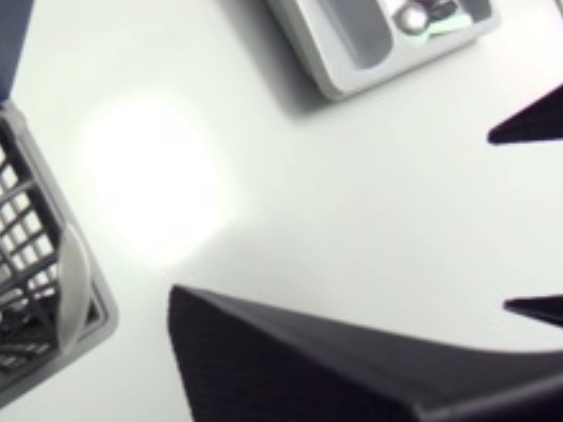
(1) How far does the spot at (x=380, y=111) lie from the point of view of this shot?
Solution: Close to 40.9 cm.
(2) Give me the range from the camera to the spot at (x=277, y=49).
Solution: 36.3 cm or so.
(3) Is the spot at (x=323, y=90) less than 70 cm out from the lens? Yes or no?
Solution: Yes
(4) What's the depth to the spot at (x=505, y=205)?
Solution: It's about 48.7 cm away.
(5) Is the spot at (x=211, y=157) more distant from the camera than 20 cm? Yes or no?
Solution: Yes
